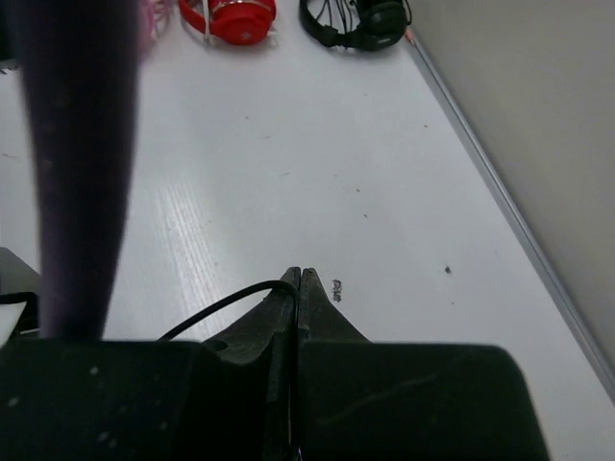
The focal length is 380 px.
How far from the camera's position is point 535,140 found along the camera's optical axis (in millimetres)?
571

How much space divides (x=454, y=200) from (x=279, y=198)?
274 millimetres

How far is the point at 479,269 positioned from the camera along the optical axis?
1.788 feet

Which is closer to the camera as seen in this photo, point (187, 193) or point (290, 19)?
point (187, 193)

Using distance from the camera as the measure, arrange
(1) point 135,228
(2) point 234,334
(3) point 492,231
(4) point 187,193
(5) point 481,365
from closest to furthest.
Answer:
(5) point 481,365 → (2) point 234,334 → (1) point 135,228 → (4) point 187,193 → (3) point 492,231

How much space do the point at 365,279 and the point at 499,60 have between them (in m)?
0.415

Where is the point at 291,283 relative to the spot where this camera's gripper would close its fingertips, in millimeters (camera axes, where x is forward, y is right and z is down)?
(-28, -2, -1)

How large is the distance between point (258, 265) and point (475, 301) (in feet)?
0.992

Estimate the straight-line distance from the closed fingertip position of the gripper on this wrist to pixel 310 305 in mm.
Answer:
48

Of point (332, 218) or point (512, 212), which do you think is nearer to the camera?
point (332, 218)

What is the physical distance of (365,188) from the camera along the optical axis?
0.550m

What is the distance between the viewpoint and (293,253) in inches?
18.98

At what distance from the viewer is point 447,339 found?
1.603 feet

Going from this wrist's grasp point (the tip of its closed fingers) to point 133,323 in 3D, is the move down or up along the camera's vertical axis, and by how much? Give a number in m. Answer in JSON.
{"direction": "down", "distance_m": 0.084}

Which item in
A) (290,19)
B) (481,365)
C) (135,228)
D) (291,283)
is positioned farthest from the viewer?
(290,19)

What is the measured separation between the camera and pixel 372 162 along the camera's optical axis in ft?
1.872

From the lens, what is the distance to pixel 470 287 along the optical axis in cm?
52.9

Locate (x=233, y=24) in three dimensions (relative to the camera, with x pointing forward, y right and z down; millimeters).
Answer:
(543, -119, -295)

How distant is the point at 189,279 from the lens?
1.435 ft

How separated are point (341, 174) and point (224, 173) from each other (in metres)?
0.166

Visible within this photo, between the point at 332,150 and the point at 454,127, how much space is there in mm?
238

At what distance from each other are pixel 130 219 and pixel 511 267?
1.741ft

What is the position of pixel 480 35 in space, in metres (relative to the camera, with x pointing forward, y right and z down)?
(0.613, 0.271, -0.316)

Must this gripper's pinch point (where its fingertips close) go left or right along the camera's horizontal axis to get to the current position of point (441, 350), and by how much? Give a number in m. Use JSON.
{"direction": "right", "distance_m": 0.017}

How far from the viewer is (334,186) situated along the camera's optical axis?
0.537m

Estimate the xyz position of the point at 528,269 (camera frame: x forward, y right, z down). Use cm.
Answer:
(56.8, 32.3, 6.3)
